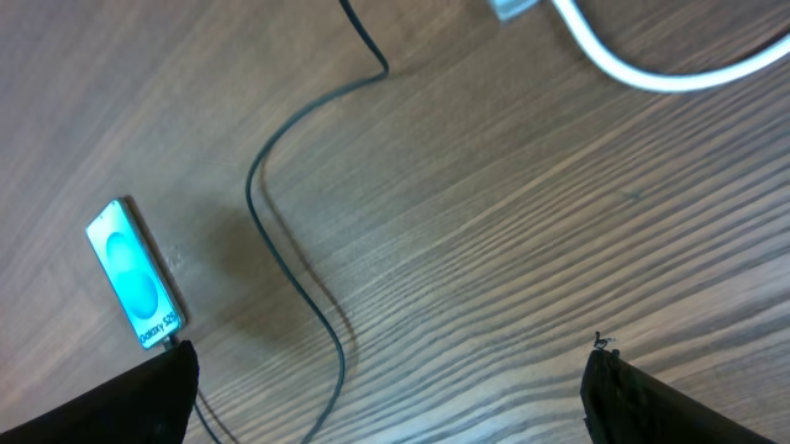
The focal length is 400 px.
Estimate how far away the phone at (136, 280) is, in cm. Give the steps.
True size ≈ 14.4 cm
Edge pixels: (102, 211), (165, 336)
Size in pixels = √((165 - 102)² + (336 - 211)²) = 140 px
Distance from the camera = focal length · true size / size in pixels = 400 · 14.4 / 140 = 41.1 cm
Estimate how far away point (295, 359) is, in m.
0.342
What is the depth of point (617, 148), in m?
0.239
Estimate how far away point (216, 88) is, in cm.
34.5
